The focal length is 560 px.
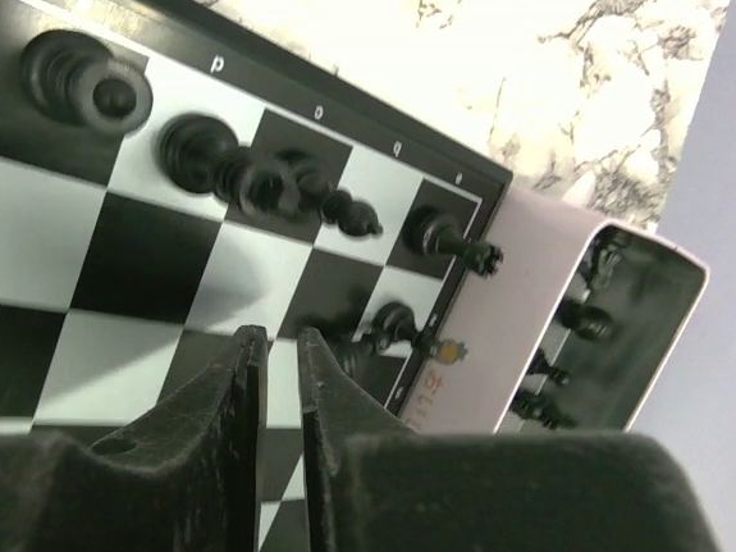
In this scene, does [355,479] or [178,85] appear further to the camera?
[178,85]

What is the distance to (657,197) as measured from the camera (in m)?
0.319

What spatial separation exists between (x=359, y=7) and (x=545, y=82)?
0.097 metres

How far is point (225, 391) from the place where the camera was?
0.096 metres

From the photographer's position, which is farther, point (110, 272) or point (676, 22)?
point (676, 22)

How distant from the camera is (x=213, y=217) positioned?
14.3 cm

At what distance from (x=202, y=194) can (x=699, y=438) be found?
1.243 ft

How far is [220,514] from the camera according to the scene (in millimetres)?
73

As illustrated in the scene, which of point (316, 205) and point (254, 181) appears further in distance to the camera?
point (316, 205)

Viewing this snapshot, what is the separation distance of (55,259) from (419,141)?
0.111m

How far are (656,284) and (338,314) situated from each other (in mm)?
182

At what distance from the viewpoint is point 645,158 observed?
0.296 m

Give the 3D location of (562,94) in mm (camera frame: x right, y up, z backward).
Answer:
(79, 75, -238)

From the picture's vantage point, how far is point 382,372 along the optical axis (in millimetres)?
210

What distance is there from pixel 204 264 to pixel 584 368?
0.230 m

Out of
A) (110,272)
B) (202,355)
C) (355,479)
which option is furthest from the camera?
(202,355)

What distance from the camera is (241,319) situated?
161 mm

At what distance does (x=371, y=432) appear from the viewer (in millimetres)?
80

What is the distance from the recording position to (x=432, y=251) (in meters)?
0.191

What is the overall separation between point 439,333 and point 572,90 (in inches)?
4.56

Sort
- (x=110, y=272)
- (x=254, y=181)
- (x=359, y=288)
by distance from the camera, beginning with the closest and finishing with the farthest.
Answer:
1. (x=254, y=181)
2. (x=110, y=272)
3. (x=359, y=288)

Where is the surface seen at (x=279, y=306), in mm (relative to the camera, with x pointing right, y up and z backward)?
(-27, -9, -168)

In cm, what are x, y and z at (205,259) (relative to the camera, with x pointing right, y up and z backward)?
(-4.4, 0.4, -14.6)
